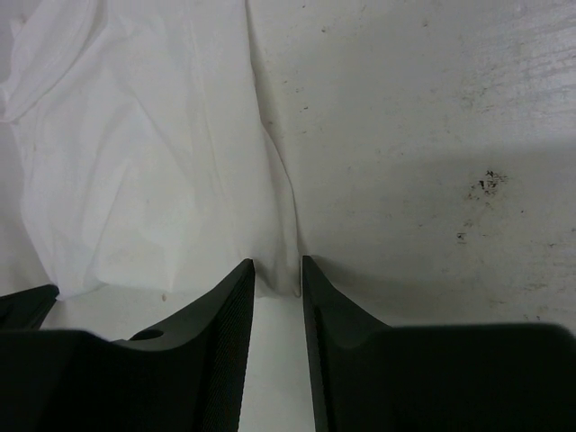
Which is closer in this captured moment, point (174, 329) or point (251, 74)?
point (174, 329)

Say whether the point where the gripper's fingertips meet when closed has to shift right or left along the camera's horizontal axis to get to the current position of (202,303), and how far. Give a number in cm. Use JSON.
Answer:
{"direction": "left", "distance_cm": 1.9}

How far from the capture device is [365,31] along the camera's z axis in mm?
119

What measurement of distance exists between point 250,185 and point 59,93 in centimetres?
21.3

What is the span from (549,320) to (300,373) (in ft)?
0.344

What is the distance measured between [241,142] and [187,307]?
0.292 ft

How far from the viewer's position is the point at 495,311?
109 mm

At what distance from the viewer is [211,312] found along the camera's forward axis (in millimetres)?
90

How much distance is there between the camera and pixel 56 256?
0.342 m

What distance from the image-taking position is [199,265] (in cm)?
19.8

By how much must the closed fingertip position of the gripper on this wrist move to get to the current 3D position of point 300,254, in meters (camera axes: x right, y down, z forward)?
(0.010, -0.004, 0.004)

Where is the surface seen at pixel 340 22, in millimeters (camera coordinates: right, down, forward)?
(18, -69, 123)

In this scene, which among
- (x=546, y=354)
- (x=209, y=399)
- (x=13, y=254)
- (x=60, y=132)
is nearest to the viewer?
(x=546, y=354)

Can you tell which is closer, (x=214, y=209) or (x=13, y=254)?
(x=214, y=209)

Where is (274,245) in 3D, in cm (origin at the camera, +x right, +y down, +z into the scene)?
(-0.7, 1.2, 15.8)

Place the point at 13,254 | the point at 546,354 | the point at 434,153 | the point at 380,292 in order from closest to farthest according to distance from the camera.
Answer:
1. the point at 546,354
2. the point at 434,153
3. the point at 380,292
4. the point at 13,254

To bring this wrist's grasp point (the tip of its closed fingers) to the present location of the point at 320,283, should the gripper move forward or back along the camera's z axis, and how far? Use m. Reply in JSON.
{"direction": "back", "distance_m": 0.036}

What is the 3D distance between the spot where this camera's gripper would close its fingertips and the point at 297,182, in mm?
36

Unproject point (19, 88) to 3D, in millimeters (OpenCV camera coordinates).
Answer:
(-252, -122, 326)

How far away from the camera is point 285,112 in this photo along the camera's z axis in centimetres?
14.4

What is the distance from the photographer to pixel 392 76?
0.379 feet

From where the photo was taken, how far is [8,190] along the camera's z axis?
1.330ft

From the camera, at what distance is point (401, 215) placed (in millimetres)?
122

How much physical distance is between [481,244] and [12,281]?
1.845ft

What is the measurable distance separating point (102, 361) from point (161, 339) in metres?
0.032

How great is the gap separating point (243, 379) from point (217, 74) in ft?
0.429

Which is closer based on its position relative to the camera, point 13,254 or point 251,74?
point 251,74
